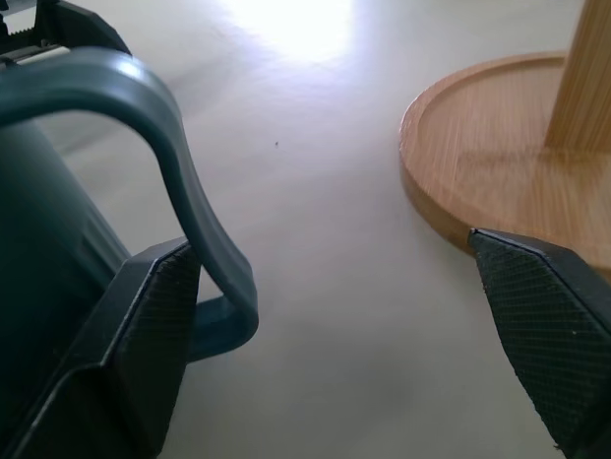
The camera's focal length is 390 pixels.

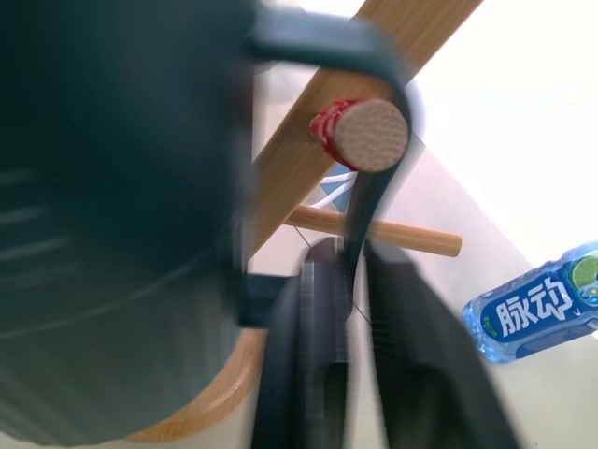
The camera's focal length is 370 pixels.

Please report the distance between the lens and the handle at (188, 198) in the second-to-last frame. 6.1 cm
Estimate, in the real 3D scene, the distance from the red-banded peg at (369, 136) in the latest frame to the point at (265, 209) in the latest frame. 6.9 cm
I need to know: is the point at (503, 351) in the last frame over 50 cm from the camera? No
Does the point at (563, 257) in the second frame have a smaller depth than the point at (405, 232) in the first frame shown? No
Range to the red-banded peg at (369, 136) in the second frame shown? 6.7 cm
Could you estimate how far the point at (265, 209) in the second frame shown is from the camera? 13.1 cm
